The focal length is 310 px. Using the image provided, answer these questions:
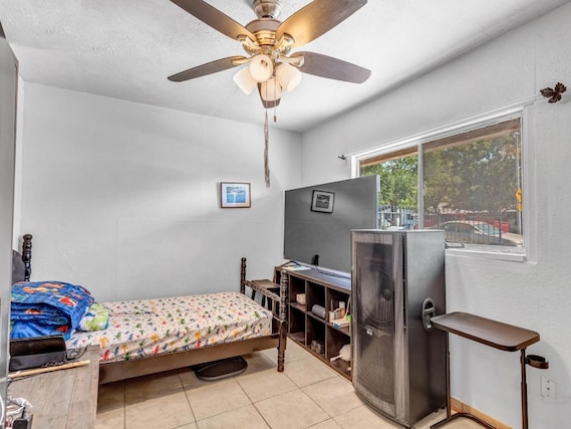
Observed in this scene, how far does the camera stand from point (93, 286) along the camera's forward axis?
2994mm

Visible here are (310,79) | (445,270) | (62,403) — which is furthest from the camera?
(310,79)

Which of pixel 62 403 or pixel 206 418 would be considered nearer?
pixel 62 403

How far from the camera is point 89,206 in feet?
9.87

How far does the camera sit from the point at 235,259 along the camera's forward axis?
3.73 metres

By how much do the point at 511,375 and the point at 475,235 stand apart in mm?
905

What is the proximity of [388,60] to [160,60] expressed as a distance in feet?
5.70

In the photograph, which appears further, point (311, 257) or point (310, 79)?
point (311, 257)

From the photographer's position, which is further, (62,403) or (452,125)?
(452,125)

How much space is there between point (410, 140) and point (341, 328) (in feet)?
5.72

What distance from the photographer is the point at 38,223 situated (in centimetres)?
280

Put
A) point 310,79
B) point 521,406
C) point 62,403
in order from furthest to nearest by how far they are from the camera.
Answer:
point 310,79 > point 521,406 > point 62,403

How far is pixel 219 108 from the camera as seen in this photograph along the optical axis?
10.9ft

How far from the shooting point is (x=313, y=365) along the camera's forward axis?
2.81 meters

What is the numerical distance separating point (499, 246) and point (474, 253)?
0.18m

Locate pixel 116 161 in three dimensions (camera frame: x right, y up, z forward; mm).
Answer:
(-1735, 546, 3128)

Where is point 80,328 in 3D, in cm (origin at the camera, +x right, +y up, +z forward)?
(-143, -79, 212)

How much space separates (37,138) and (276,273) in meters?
2.80

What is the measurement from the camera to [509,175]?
205cm

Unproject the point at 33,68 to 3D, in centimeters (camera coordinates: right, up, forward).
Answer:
(-208, 120, 250)

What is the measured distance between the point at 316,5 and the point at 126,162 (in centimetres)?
264

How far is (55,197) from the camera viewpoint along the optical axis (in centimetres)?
287

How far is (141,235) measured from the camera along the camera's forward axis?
3231 millimetres
